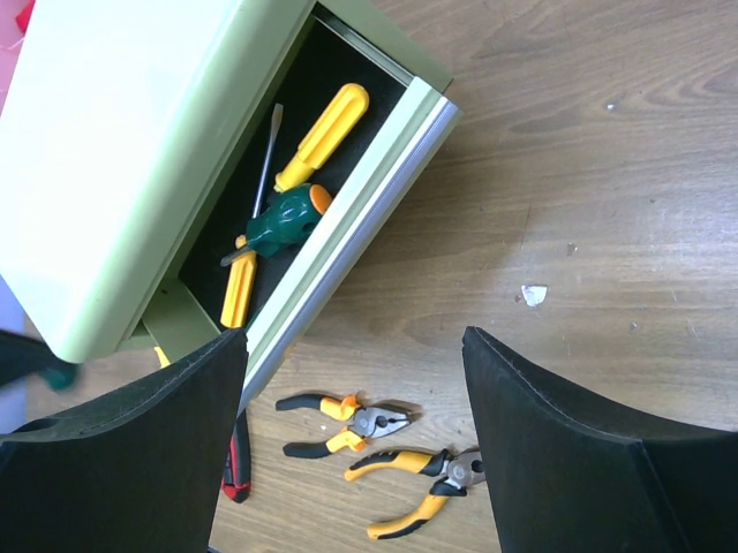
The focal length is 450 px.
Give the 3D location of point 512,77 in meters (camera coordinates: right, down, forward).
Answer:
(0.097, -0.139, 0.310)

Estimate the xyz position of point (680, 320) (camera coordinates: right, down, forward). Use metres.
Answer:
(0.179, 0.024, 0.260)

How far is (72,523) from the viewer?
0.065 meters

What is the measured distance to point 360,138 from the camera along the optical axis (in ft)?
0.906

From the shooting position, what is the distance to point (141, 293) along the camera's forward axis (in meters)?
0.278

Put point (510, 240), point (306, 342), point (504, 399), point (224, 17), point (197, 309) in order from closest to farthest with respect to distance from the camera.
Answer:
point (504, 399) < point (224, 17) < point (510, 240) < point (197, 309) < point (306, 342)

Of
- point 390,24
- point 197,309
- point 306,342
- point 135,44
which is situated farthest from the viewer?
point 306,342

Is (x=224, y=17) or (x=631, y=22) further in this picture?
(x=631, y=22)

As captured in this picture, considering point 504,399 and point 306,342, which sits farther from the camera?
point 306,342

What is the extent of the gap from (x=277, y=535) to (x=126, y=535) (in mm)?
421

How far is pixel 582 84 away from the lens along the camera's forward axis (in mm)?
286

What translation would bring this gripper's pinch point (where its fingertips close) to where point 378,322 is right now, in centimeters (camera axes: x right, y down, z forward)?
(1.2, 1.6, 22.3)

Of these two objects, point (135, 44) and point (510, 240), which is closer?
point (135, 44)

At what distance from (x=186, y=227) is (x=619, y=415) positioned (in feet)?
0.820

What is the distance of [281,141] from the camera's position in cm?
30.5

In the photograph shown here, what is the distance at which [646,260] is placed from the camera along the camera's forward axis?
269 millimetres

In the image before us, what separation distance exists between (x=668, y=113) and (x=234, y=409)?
28.4 centimetres

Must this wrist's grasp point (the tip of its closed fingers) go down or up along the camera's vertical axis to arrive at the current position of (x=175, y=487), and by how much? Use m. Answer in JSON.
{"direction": "down", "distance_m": 0.025}

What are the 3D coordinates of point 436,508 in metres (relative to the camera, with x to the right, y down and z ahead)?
(0.048, 0.171, 0.334)

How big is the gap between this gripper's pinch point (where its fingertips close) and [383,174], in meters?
0.095

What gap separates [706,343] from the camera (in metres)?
0.253

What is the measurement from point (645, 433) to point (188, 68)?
0.752 feet

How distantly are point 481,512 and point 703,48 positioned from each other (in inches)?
12.86

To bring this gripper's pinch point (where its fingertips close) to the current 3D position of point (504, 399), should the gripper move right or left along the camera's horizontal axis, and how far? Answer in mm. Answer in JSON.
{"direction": "right", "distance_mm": 37}

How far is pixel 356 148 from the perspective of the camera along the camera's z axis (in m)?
0.278

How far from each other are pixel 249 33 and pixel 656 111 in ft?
0.763

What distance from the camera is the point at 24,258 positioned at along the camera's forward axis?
0.952 feet
